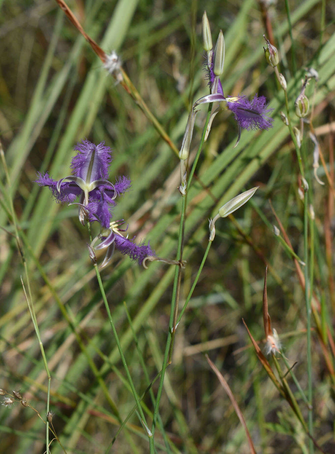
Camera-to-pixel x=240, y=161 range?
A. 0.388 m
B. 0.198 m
B
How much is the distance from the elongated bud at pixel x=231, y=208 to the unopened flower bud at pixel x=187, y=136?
0.024 m
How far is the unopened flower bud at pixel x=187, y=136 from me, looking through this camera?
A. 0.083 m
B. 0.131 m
B
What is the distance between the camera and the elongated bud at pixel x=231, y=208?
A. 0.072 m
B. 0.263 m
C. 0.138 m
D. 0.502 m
C
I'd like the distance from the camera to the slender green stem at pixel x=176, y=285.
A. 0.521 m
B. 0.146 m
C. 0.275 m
B
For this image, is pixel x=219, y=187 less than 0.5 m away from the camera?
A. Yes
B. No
A
